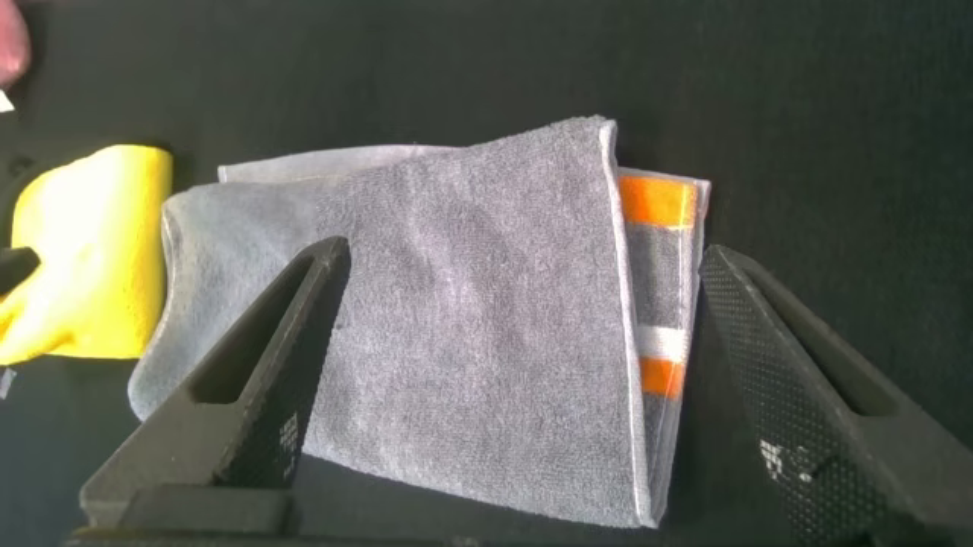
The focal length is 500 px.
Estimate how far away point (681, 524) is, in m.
0.213
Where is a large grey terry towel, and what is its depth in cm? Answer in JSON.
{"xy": [478, 404], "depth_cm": 25.2}
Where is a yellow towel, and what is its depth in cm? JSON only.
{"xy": [79, 312], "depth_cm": 32.9}
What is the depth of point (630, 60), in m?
0.252
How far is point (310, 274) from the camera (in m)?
0.107
